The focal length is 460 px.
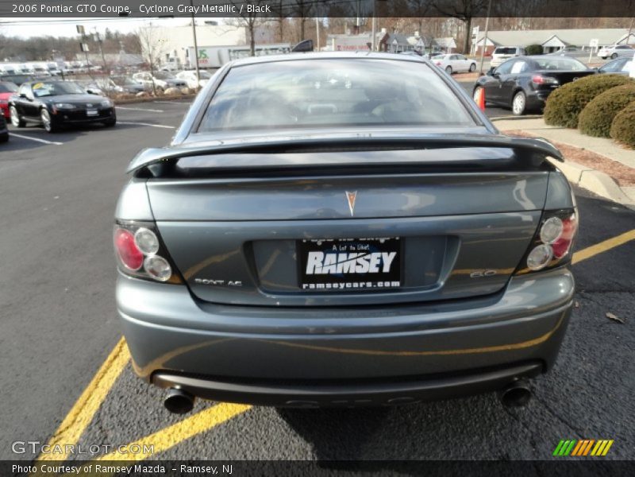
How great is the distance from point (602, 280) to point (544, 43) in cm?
9042

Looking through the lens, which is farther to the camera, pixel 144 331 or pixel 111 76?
pixel 111 76

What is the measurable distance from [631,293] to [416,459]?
2.42 m

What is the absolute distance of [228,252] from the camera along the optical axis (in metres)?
1.68

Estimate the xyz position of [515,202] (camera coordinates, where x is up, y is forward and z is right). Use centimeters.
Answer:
(14, 171, 74)

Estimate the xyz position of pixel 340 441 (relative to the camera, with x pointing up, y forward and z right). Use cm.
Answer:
(-96, 216, 11)

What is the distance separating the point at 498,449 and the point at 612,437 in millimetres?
560

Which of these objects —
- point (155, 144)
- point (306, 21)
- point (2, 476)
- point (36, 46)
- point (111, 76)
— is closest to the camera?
point (2, 476)

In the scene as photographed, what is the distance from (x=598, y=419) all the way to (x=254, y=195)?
202cm

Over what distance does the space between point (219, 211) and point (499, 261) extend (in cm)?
107

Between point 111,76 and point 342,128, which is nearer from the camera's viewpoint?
point 342,128

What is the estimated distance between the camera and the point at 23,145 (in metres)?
12.0

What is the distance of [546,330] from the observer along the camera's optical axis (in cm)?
178

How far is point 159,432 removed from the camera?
2240 millimetres

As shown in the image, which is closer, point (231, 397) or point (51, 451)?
point (231, 397)

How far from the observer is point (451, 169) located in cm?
169

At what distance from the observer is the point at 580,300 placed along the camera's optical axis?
3.34 metres

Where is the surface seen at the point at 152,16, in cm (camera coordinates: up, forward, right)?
(1741, 3575, -1299)

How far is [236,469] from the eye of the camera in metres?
2.03

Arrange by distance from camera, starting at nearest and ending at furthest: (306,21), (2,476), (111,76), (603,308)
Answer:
1. (2,476)
2. (603,308)
3. (111,76)
4. (306,21)

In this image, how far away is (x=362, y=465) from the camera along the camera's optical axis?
203cm

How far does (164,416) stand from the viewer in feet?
7.70

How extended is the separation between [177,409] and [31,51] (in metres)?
85.3
